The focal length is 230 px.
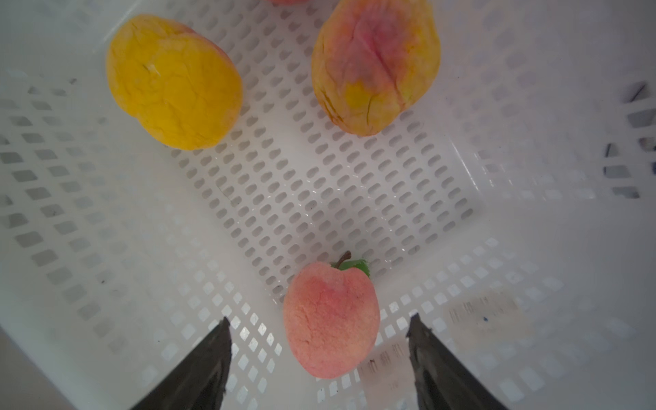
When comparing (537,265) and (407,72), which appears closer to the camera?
(407,72)

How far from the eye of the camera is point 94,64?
17.0 centimetres

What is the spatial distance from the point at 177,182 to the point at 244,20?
12.4cm

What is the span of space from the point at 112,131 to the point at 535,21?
0.247 metres

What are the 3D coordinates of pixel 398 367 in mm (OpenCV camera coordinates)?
(51, 96, 146)

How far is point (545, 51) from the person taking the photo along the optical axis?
9.6 centimetres

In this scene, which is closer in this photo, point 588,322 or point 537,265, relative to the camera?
point 588,322

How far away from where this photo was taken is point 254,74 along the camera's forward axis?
0.171m

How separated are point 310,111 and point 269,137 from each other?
1.43 inches

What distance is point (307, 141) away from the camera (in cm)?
17.6

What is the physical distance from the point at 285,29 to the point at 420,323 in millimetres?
189

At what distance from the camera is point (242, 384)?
0.151 metres

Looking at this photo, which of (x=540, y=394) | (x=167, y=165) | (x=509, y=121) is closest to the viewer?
(x=540, y=394)

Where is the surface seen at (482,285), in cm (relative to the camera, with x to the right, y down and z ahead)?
(10.5, 4.8, 14.7)

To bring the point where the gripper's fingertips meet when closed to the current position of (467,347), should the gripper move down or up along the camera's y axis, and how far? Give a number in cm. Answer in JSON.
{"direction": "down", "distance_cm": 2.5}

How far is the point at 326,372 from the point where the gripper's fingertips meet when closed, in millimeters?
64

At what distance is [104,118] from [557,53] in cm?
25.9

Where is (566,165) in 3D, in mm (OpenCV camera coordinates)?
(124, -18, 114)

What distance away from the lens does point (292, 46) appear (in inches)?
6.58

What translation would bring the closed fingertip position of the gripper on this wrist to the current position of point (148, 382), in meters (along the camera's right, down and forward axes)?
(-0.085, 0.032, 0.018)

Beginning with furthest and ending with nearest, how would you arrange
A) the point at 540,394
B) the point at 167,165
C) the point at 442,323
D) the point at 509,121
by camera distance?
the point at 167,165
the point at 442,323
the point at 509,121
the point at 540,394

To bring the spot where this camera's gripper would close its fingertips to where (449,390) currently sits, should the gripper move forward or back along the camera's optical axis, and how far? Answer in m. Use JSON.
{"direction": "back", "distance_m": 0.029}

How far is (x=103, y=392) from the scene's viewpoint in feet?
0.333

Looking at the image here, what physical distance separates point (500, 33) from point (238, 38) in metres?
0.161

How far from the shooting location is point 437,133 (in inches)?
6.54

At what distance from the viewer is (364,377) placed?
6.05 inches

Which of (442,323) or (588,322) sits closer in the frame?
(588,322)
